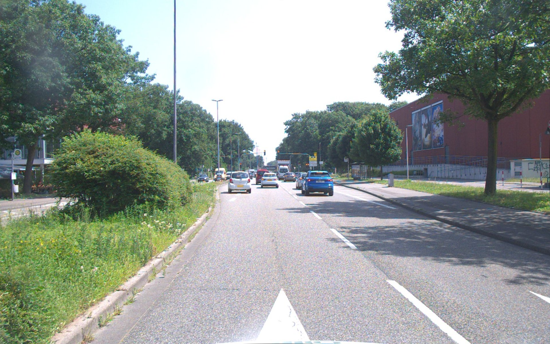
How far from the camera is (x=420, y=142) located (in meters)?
74.9

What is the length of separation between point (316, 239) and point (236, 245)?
193 centimetres

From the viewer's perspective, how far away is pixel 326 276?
6809 mm

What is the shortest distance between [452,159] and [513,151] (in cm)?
1560

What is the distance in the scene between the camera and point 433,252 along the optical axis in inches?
349

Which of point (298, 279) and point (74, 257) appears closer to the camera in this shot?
point (74, 257)

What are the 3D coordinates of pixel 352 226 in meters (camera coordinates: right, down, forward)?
(2.04, 1.54, 12.97)

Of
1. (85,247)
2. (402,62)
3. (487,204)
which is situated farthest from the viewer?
(402,62)

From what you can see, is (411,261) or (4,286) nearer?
(4,286)

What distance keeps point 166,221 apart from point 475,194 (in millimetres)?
16478

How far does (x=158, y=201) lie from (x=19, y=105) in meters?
26.1

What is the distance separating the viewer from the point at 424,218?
15.7m

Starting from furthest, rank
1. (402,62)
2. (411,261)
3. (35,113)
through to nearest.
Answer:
(35,113) > (402,62) > (411,261)

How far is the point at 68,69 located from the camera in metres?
36.7

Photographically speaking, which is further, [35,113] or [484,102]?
[35,113]

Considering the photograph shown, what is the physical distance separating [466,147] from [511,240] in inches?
2022

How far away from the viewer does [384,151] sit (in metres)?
53.7

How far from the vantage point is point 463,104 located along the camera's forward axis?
2119cm

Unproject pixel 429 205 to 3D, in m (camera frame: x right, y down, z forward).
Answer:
(6.41, 1.46, 19.77)

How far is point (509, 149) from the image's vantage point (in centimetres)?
4792

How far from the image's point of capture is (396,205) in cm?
2160

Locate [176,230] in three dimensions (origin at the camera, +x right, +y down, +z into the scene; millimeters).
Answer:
(-2158, 1221, 9687)

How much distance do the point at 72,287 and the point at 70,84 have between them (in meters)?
35.9
